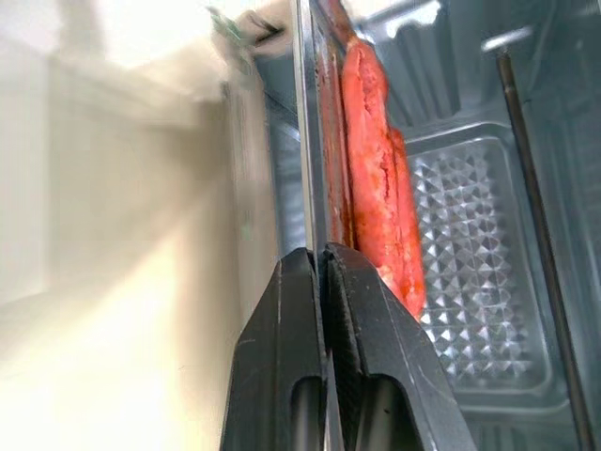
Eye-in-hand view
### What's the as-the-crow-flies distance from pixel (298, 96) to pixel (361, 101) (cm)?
The direct distance between pixel (298, 96) and pixel (361, 101) works out to 3.4 centimetres.

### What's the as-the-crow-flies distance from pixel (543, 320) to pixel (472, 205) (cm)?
The direct distance between pixel (543, 320) and pixel (472, 205) works out to 8.8 centimetres.

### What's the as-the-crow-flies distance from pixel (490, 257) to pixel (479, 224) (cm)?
The direct distance between pixel (490, 257) and pixel (479, 224) works out to 2.9 centimetres.

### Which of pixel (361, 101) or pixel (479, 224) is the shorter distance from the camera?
From the camera's viewpoint, the closer of pixel (361, 101) and pixel (479, 224) is pixel (361, 101).

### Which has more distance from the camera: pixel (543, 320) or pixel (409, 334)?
Comparing pixel (543, 320) and pixel (409, 334), the more distant object is pixel (543, 320).

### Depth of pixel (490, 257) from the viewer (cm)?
Pixel (490, 257) is at a depth of 25.9 centimetres.

